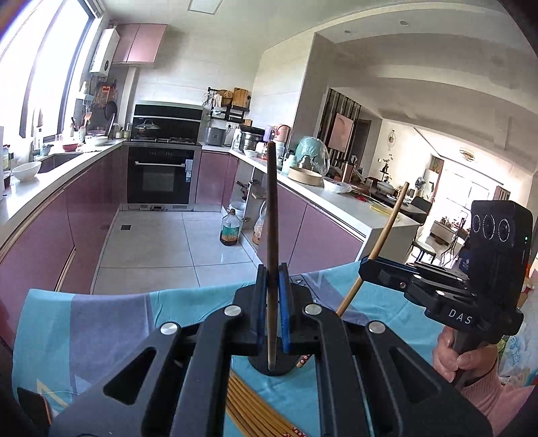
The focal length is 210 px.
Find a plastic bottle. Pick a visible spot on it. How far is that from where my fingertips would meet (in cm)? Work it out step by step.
Where the fingertips would meet: at (270, 271), depth ≈ 13.1 cm
Plastic bottle: at (230, 226), depth ≈ 185.9 cm
Forward = object depth - fingertip depth = 185.9 - 13.1 = 172.8 cm
Right of the fingertips ≈ -36.1 cm
Down from the fingertips ≈ 5.2 cm
Distance = √(forward² + right² + down²) = √(172.8² + (-36.1)² + 5.2²) = 176.6 cm
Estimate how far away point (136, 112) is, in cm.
188.4
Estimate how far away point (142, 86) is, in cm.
184.2
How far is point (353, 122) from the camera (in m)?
3.596
